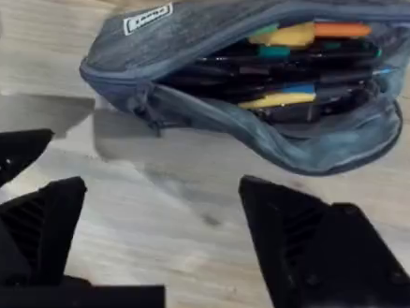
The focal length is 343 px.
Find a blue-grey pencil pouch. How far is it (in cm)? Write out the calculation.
Location: (249, 87)
Opposite edges: (90, 87), (403, 87)
Apparent size = 403 - 90 = 313 px
Actual size: about 22.5 cm
Depth = focal length * actual size / apparent size = 343 * 22.5 / 313 = 24.7 cm
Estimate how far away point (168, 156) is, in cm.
32.4
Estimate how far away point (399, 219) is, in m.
0.33
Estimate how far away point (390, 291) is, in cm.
10.2
